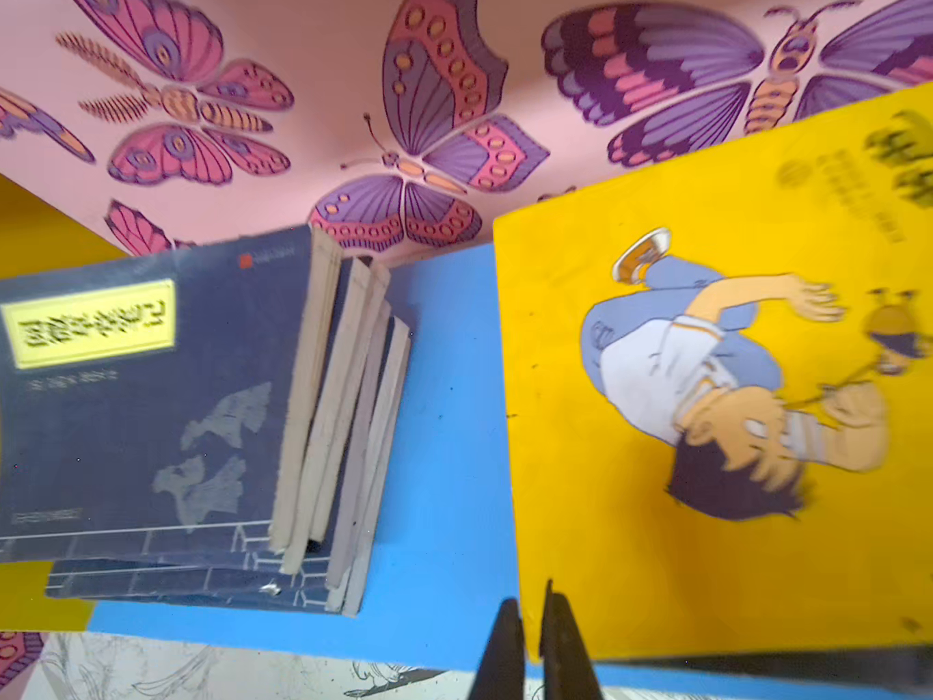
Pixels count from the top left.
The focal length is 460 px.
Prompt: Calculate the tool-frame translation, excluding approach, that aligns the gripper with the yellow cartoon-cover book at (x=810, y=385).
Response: It's 8.1 cm right and 2.2 cm up.

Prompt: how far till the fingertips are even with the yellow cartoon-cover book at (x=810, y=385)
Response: Still 5.2 cm.

